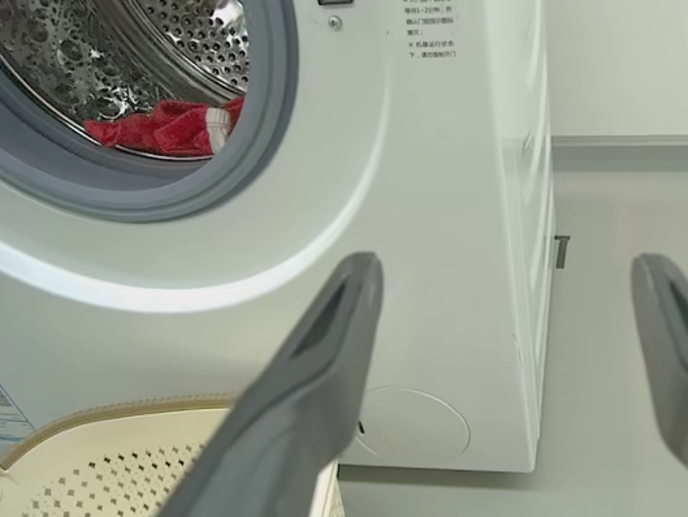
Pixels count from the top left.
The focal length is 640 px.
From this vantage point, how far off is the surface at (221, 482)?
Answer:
7.4 cm
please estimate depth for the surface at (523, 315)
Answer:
51.3 cm
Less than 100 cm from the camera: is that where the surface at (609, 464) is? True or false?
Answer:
True
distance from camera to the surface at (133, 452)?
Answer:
62.2 cm
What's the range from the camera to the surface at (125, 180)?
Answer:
56.0 cm
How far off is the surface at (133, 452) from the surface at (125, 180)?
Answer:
24.8 cm
